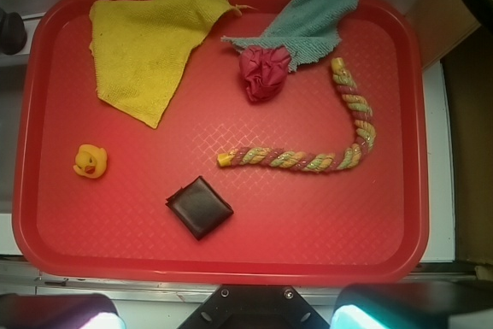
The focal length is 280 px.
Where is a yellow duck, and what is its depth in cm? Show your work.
Location: (90, 161)
Endpoints: (75, 157), (107, 166)
Size in pixels = √((107 − 75)² + (166 − 157)²) = 33 px
Physical size ≈ 3.0 cm
Distance from the camera = focal length × physical size / size in pixels = 280 × 3.0 / 33 = 25.5 cm
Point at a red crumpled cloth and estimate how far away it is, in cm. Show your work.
Location: (262, 73)
Endpoints: (265, 49), (265, 101)
Size in pixels = 101 − 49 = 52 px
Physical size ≈ 4.9 cm
Distance from the camera = focal length × physical size / size in pixels = 280 × 4.9 / 52 = 26.4 cm
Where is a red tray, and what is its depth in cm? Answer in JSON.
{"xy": [302, 244], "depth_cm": 27.9}
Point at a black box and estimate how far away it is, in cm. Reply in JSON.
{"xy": [200, 207], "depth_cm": 26.1}
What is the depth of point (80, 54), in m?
0.297
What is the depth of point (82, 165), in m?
0.264
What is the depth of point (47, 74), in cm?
29.5
